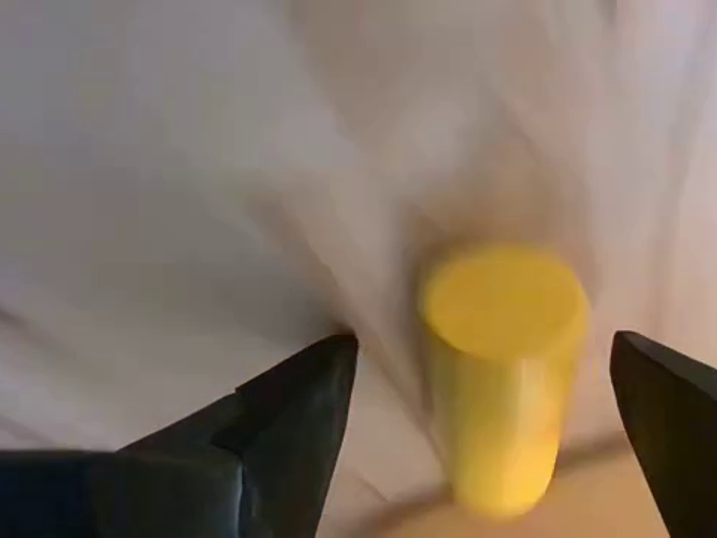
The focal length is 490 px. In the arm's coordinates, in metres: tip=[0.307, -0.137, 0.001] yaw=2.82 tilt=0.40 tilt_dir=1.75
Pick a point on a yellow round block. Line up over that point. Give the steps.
Yellow round block: at (501, 380)
Where the gripper would land: (479, 354)
Error right in the picture ≈ -0.001 m
Error up in the picture ≈ 0.011 m (measured in the arm's xy plane; from this camera angle, the point appears below the landing spot)
Picture right, in the arm's axes = (cos(yaw), sin(yaw)) = (cos(2.82), sin(2.82)) = (-0.949, 0.316)
Picture up, in the arm's axes = (-sin(yaw), cos(yaw)) = (-0.316, -0.949)
Move = error right · picture right + error up · picture up = -0.001 · (-0.949, 0.316) + 0.011 · (-0.316, -0.949) = (-0.003, -0.011) m
Goal = tip + move = (0.307, -0.137) + (-0.003, -0.011) = (0.304, -0.148) m
Length of the move = √((-0.003)² + (-0.011)²) = 0.011 m
Already lined up (within 0.02 m)? 0.011 < 0.02, so yes
